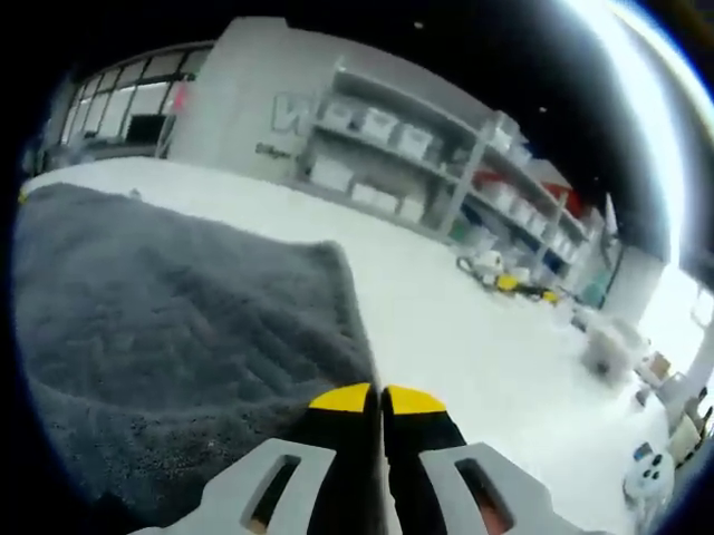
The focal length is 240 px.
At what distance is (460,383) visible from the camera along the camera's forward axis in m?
0.18

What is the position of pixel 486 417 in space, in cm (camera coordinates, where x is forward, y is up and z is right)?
(15.2, -11.3, 9.3)

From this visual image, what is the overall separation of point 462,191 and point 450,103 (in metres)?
1.35

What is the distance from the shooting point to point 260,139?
6.786ft

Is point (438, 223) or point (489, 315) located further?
point (438, 223)

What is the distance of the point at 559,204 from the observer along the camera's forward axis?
2.27 metres

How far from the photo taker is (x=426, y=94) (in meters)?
2.15

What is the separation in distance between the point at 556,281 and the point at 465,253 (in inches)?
135.12

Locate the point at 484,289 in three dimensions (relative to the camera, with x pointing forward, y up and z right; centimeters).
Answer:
(52.9, -2.8, 27.1)

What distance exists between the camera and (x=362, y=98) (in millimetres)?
2038

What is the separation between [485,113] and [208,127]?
3389mm

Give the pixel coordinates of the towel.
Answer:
(167, 323)

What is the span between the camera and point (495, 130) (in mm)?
1875

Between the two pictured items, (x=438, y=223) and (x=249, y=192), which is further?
(x=438, y=223)

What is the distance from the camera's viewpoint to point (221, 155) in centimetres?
200.0

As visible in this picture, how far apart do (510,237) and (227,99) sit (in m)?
4.16

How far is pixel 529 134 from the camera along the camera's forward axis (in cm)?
237.8

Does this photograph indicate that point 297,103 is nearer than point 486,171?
Yes
